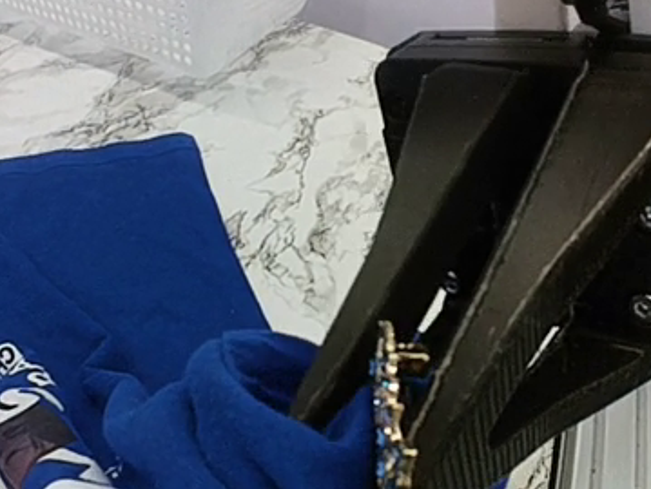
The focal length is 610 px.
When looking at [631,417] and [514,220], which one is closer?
[514,220]

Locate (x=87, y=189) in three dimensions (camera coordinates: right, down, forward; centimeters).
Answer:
(-14.7, -3.3, 35.9)

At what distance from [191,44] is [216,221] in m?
0.164

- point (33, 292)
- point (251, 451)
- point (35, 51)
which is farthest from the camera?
point (35, 51)

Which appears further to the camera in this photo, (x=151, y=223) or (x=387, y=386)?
(x=151, y=223)

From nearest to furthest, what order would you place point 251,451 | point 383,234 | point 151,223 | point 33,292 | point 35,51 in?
point 251,451 < point 383,234 < point 33,292 < point 151,223 < point 35,51

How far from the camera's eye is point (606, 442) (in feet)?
0.993

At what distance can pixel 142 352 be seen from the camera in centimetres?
29.0

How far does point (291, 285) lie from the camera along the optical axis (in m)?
0.345

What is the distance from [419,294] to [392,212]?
15mm

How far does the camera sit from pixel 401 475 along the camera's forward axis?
72 millimetres

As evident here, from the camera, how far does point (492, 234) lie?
0.114 metres

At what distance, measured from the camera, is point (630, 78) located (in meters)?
0.095

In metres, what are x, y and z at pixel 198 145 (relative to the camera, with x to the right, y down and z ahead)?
(-0.090, -0.069, 0.421)

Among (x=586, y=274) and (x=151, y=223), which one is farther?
(x=151, y=223)

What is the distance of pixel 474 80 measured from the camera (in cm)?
11.5

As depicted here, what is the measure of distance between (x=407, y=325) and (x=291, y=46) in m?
0.499

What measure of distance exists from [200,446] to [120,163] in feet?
1.081

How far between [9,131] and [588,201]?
16.34 inches

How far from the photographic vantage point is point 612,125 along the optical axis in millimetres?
90

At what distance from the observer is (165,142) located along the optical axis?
0.403 meters

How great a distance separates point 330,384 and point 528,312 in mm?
31

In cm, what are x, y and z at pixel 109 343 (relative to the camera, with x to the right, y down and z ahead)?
(-10.6, 4.8, 28.6)
